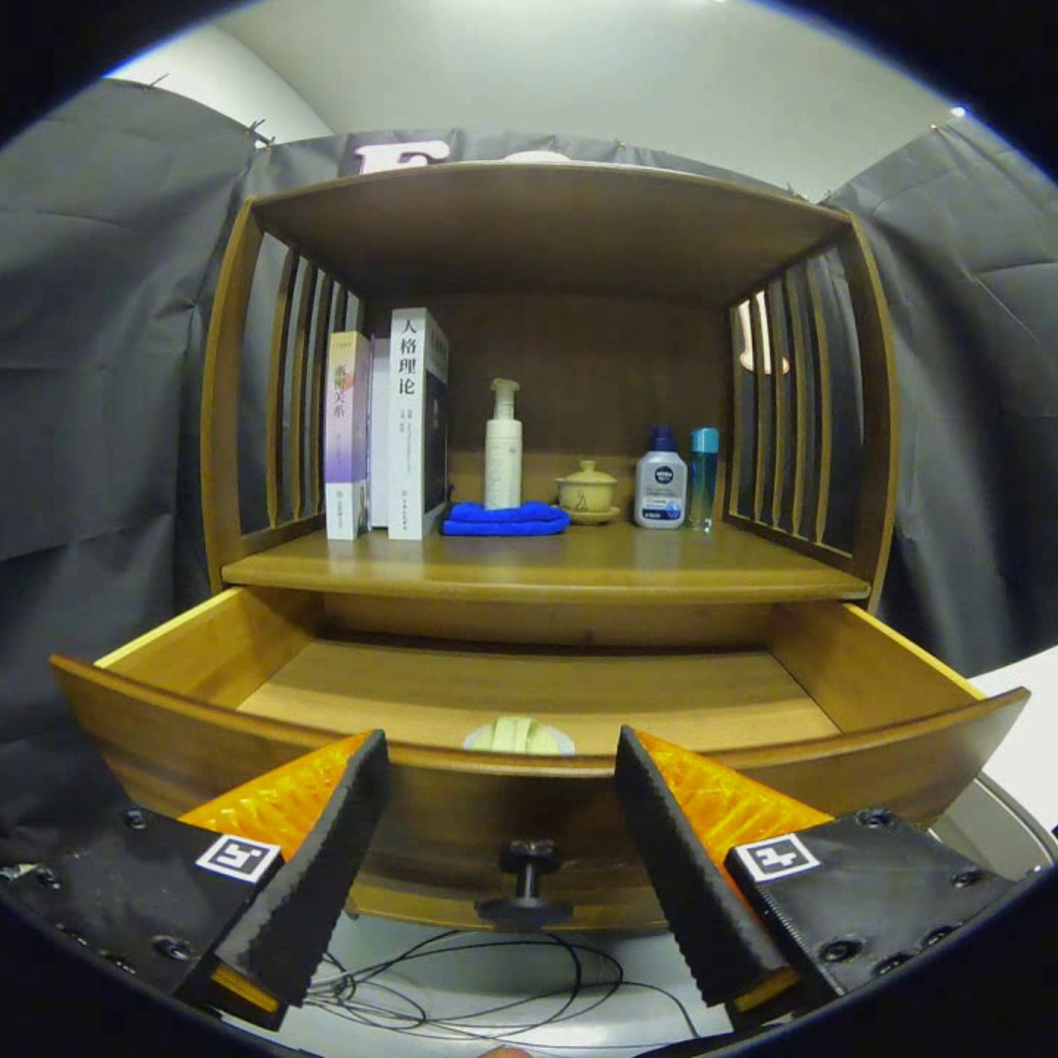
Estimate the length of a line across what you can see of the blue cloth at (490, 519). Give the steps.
Physical size: about 13.2 cm
Opposite edges: (445, 519), (569, 519)
Size in pixels = 569 - 445 = 124 px
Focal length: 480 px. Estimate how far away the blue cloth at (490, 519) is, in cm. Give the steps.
Depth = focal length * physical size / size in pixels = 480 * 13.2 / 124 = 51.1 cm
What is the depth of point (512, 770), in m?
0.14
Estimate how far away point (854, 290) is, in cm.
26.6
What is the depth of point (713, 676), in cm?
40.4
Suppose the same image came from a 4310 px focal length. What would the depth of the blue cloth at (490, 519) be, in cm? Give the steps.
Depth = focal length * physical size / size in pixels = 4310 * 13.2 / 124 = 458.8 cm
